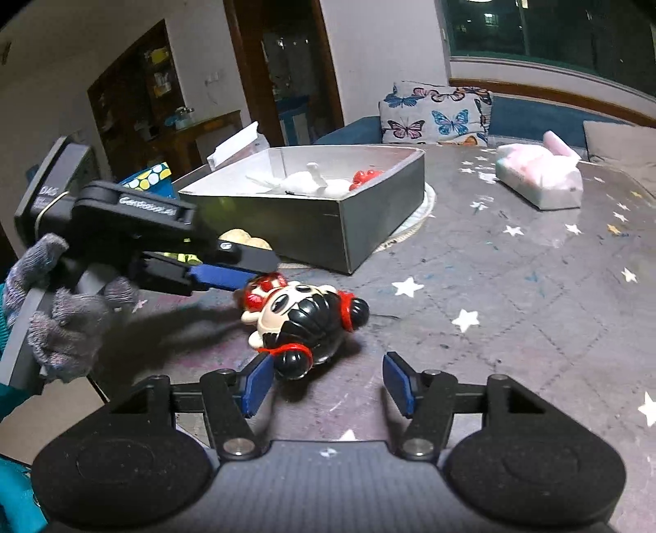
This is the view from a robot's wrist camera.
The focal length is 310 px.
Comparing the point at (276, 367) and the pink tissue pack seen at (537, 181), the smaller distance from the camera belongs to the point at (276, 367).
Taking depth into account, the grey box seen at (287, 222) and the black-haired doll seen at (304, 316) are 15.3 cm apart.
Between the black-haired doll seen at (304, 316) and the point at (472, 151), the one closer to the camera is the black-haired doll seen at (304, 316).
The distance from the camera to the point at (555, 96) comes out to 136.7 cm.
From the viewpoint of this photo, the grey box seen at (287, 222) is 27.8 cm away.
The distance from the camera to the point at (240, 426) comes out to 6.4 cm.
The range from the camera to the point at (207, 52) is 201.1 cm.
